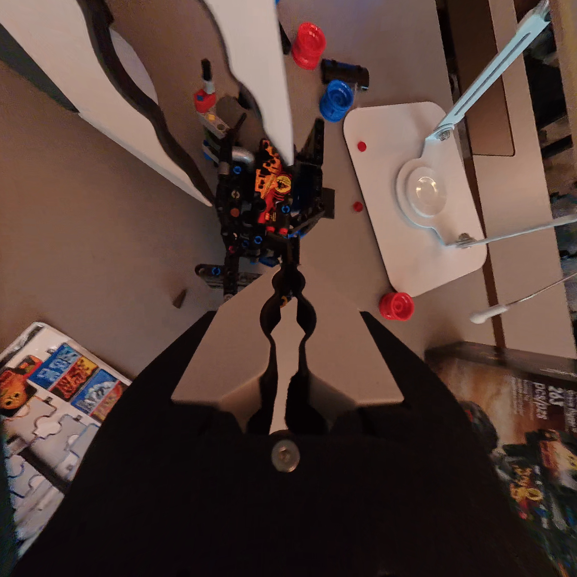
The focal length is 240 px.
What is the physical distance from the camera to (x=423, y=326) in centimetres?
29.1

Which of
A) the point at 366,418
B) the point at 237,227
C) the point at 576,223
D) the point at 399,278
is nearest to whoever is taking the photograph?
the point at 366,418

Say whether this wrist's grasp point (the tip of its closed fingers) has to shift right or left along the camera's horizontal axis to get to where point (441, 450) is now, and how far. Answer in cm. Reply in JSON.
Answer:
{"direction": "right", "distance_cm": 3.4}

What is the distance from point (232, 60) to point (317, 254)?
17.8 centimetres

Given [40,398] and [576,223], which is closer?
[40,398]

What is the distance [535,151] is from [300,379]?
1.671ft

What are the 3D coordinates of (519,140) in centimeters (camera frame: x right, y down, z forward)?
(35.6, -22.8, 37.3)

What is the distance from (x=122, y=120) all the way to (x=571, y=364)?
13.67 inches

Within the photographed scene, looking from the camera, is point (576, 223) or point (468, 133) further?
point (576, 223)

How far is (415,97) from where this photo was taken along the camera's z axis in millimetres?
311

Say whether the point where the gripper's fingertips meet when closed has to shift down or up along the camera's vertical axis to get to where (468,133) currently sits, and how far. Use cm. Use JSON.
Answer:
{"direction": "up", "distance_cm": 20.2}

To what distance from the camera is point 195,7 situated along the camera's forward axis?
0.230 m

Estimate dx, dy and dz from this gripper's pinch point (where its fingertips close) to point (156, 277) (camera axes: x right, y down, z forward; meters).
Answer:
(-0.112, 0.006, 0.052)

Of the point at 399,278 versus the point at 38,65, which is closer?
the point at 38,65

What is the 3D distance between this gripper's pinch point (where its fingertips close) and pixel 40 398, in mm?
204

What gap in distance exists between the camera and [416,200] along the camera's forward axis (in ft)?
0.934

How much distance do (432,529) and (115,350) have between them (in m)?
0.221

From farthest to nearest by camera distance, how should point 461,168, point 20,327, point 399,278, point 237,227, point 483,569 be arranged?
point 461,168 > point 399,278 > point 20,327 > point 237,227 > point 483,569

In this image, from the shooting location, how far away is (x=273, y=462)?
0.049 metres

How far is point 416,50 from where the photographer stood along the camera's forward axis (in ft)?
1.040

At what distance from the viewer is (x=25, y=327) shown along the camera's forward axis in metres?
0.175

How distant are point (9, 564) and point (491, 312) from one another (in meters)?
0.359

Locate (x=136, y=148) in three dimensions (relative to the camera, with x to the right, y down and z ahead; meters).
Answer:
(-0.066, -0.061, 0.106)

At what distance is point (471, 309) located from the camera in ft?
1.040

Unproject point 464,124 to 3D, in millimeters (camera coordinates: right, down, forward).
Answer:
(246, -230, 339)

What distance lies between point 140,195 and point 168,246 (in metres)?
0.048

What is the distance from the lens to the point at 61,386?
179 millimetres
